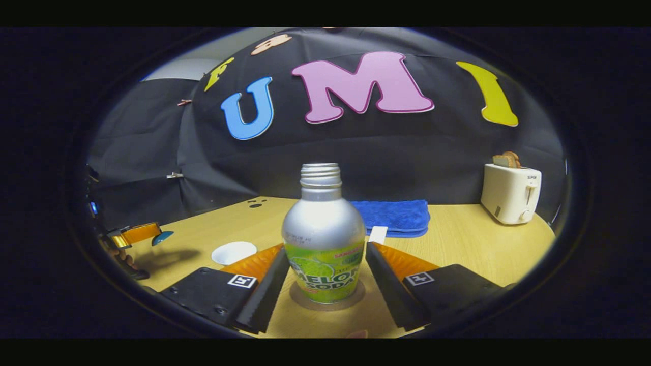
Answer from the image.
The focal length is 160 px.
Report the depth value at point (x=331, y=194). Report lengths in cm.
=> approximately 11.4 centimetres
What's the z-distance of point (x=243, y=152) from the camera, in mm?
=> approximately 543 millimetres
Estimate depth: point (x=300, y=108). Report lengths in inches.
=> approximately 14.8 inches
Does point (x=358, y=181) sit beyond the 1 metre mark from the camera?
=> nope
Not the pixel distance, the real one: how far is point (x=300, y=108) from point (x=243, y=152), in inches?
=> approximately 12.8 inches
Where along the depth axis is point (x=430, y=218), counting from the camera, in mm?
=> approximately 311 millimetres
